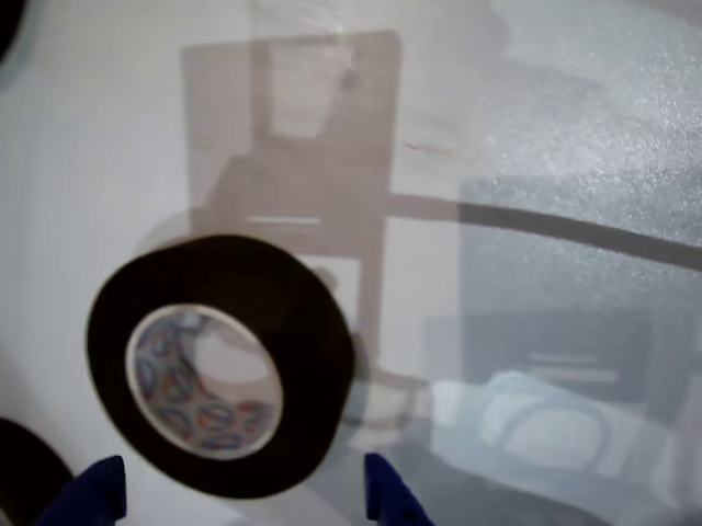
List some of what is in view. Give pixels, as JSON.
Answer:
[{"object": "black tape roll", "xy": [219, 368]}]

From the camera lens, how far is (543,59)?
0.264 feet

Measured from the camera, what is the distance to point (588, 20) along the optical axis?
7.5 cm

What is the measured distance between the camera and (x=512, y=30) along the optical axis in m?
0.080

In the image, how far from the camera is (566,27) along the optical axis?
3.02 inches

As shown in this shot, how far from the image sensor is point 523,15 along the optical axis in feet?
0.257

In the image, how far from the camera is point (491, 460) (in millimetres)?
128

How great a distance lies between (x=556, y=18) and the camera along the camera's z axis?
77 mm
